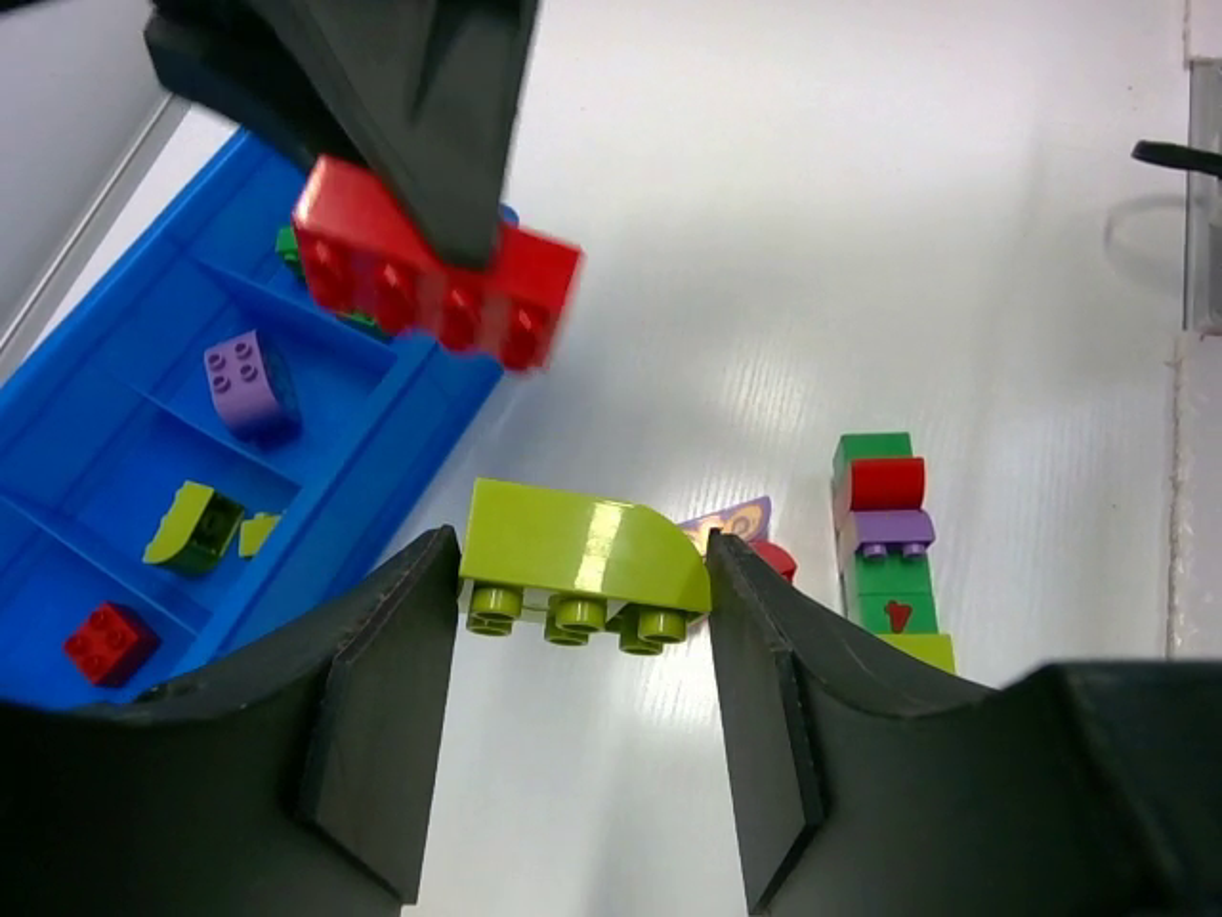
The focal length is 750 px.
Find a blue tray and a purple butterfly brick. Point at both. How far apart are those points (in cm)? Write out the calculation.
Blue tray: pixel (107, 419), depth ≈ 42.7 cm
Purple butterfly brick: pixel (249, 373), depth ≈ 40.8 cm
Difference across the image ≈ 9.5 cm
Depth difference = 42.7 - 40.8 = 1.9 cm
Total distance = sqrt(difference across the image^2 + depth difference^2) = sqrt(9.5^2 + 1.9^2) = 9.7 cm
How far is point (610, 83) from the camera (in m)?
0.530
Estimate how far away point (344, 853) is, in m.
0.085
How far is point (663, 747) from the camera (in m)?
0.350
